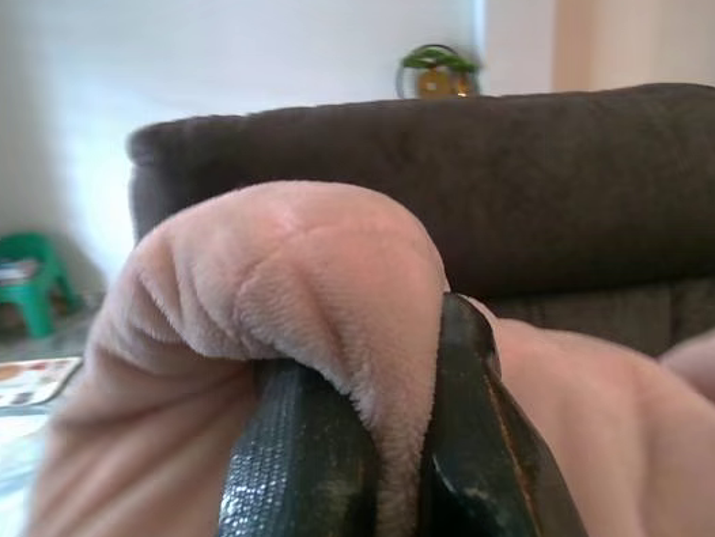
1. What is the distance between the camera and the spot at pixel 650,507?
~9.3 centimetres
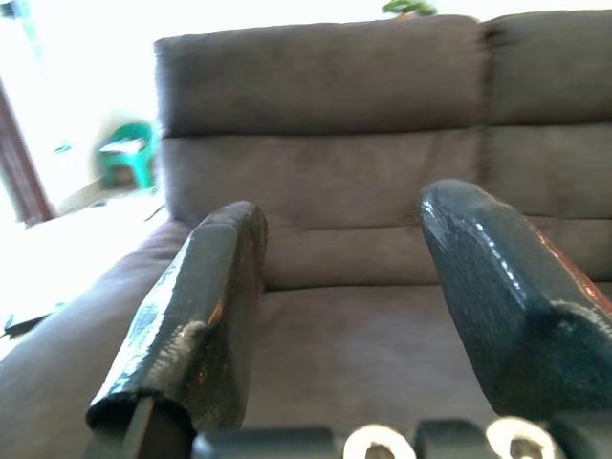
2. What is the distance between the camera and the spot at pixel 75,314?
~51.0 centimetres
